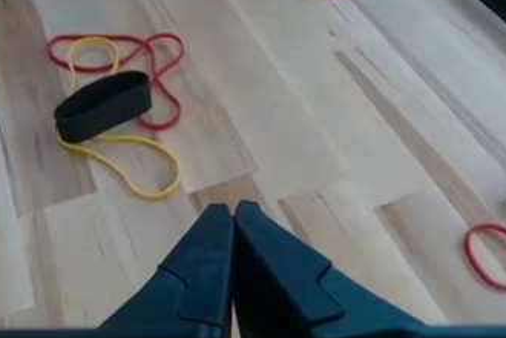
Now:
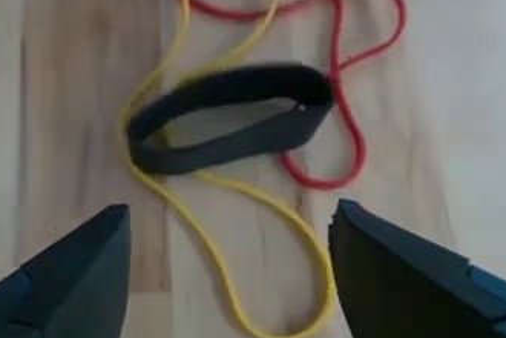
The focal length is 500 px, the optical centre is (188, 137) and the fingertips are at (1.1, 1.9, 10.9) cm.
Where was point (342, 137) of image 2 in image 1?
[167, 103]
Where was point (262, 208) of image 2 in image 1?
[135, 143]
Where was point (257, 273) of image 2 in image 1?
[139, 171]
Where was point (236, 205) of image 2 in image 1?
[121, 146]
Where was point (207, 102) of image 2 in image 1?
[92, 103]
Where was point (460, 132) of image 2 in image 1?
[228, 87]
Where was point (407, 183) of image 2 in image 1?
[207, 116]
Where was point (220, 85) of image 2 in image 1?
[95, 87]
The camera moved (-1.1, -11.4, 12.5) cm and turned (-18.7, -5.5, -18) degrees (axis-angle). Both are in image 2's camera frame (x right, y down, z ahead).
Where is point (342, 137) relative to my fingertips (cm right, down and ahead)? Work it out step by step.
Match in image 1: (167, 103)
Lens distortion: small
Without the rotation = (167, 103) rotated by (18.7, 5.5, 18) degrees = (255, -66)
Disparity in y = -66 − 137 = -203 px
Pixels from centre = -66 − 137 = -203 px
Depth = (focal length × move down − pixels from centre × move ahead) ÷ disparity = (500 × (-11.4) − (-203) × 12.5) ÷ (-203) = (-5700 − (-2537.5)) ÷ (-203) = -3162.5 ÷ (-203) = 15.6 cm
Right of the camera = (x − centre x) × depth ÷ focal length = (342 − 188) × 15.6 ÷ 500 = 4.8 cm
Down from the camera = (y − centre y) × depth ÷ focal length = (137 − 137) × 15.6 ÷ 500 = 0.0 cm
Offset = (right, down, depth) − fingertips = (4.8, 0.0, 15.6) − (1.1, 1.9, 10.9) = (3.7, -1.9, 4.7) cm
Between the fingers? no
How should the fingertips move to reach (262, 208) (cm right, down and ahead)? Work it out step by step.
Match in image 1: (135, 143)
Lens distortion: small
Without the rotation = (135, 143) rotated by (18.7, 5.5, 18) degrees = (209, -33)
Disparity in y = -33 − 208 = -241 px
Pixels from centre = -33 − 137 = -170 px
Depth = (focal length × move down − pixels from centre × move ahead) ÷ disparity = (500 × (-11.4) − (-170) × 12.5) ÷ (-241) = (-5700 − (-2125)) ÷ (-241) = -3575 ÷ (-241) = 14.8 cm
Right of the camera = (x − centre x) × depth ÷ focal length = (262 − 188) × 14.8 ÷ 500 = 2.2 cm
Down from the camera = (y − centre y) × depth ÷ focal length = (208 − 137) × 14.8 ÷ 500 = 2.1 cm
Offset = (right, down, depth) − fingertips = (2.2, 2.1, 14.8) − (1.1, 1.9, 10.9) = (1.1, 0.2, 3.9) cm
Between the fingers? no
